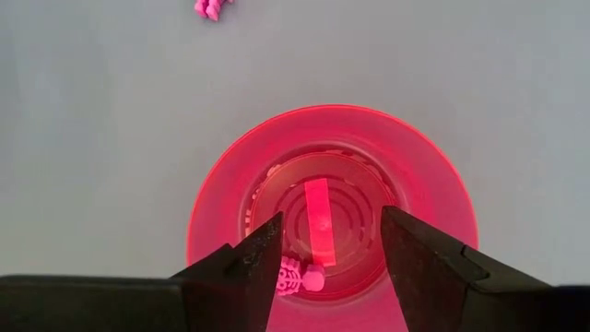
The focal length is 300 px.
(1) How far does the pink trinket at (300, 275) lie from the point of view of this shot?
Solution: 6.1 in
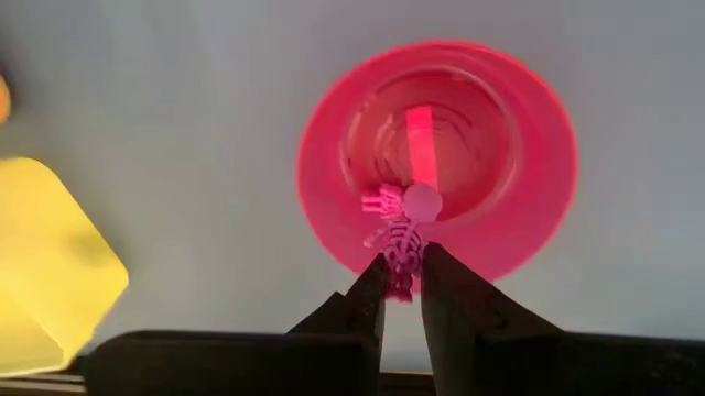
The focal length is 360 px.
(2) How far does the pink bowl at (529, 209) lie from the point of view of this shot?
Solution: 6.8 in
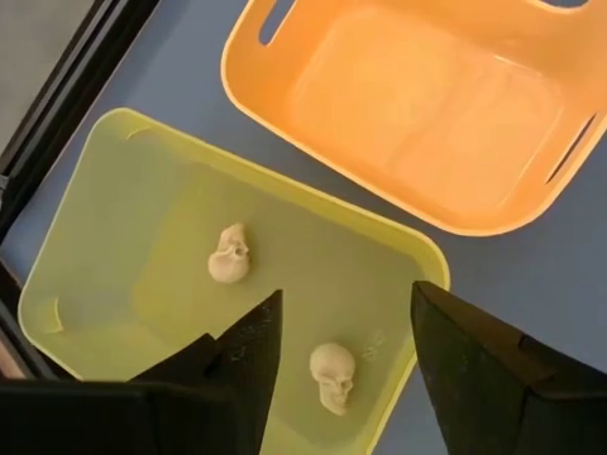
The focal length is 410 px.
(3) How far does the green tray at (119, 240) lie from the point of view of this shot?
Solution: 9.7 in
